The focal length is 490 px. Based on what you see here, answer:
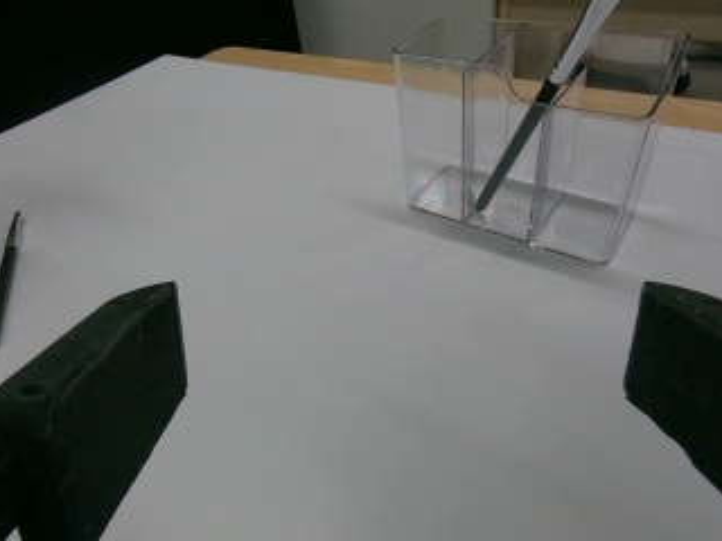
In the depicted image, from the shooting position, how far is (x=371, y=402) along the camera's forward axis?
0.721 ft

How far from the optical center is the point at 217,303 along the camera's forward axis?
28.1cm

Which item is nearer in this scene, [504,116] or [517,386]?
[517,386]

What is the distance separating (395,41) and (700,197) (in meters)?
1.466

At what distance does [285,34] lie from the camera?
5.253 feet

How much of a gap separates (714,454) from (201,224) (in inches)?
12.59

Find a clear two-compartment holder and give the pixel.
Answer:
(538, 136)

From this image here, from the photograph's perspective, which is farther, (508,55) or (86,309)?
(86,309)

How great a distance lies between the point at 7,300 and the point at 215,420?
0.185 metres

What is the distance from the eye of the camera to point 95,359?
6.4cm

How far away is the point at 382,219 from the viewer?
1.045ft

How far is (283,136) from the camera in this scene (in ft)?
1.391

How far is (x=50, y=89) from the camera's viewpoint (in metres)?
1.106

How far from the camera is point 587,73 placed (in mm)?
260

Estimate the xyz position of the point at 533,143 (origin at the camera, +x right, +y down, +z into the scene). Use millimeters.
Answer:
(84, -62, 239)

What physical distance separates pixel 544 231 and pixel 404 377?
4.54 inches

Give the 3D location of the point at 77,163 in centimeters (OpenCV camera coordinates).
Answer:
(-25.6, -9.7, 44.1)

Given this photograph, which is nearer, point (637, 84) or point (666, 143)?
point (637, 84)
